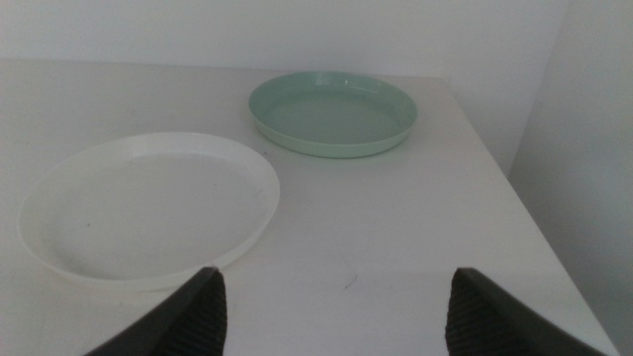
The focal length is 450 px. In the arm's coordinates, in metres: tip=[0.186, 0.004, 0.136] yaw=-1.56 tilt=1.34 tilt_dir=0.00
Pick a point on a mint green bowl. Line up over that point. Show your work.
Mint green bowl: at (333, 111)
Spot straight below the gripper: below the picture
Error right in the picture ≈ 0.018 m
Error up in the picture ≈ 0.409 m
Picture right, in the arm's axes = (cos(yaw), sin(yaw)) = (cos(-1.56), sin(-1.56)) = (0.011, -1.000)
Picture up, in the arm's axes = (-sin(yaw), cos(yaw)) = (1.000, 0.011)
Move = error right * picture right + error up * picture up = 0.018 * (0.011, -1.000) + 0.409 * (1.000, 0.011) = (0.409, -0.014) m
New position = tip + move = (0.186, 0.004) + (0.409, -0.014) = (0.595, -0.010) m
Length of the move = sqrt(0.409^2 + (-0.014)^2) = 0.409 m
Lined up to begin with (within 0.02 m)? 0.409 >= 0.02, so no
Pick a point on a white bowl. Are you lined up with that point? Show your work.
White bowl: at (149, 209)
Spot straight below the gripper: below the picture
Error right in the picture ≈ -0.138 m
Error up in the picture ≈ 0.207 m
Picture right, in the arm's axes = (cos(yaw), sin(yaw)) = (cos(-1.56), sin(-1.56)) = (0.011, -1.000)
Picture up, in the arm's axes = (-sin(yaw), cos(yaw)) = (1.000, 0.011)
Move = error right * picture right + error up * picture up = -0.138 * (0.011, -1.000) + 0.207 * (1.000, 0.011) = (0.205, 0.140) m
New position = tip + move = (0.186, 0.004) + (0.205, 0.140) = (0.391, 0.144) m
Length of the move = sqrt(0.205^2 + 0.140^2) = 0.248 m
Lined up (within 0.02 m)? 0.248 >= 0.02, so no
